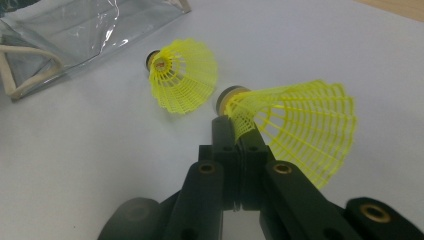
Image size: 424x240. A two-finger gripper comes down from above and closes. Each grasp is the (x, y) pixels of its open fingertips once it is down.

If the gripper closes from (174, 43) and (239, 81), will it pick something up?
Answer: No

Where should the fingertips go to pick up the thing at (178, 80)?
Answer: [[141, 92], [215, 52]]

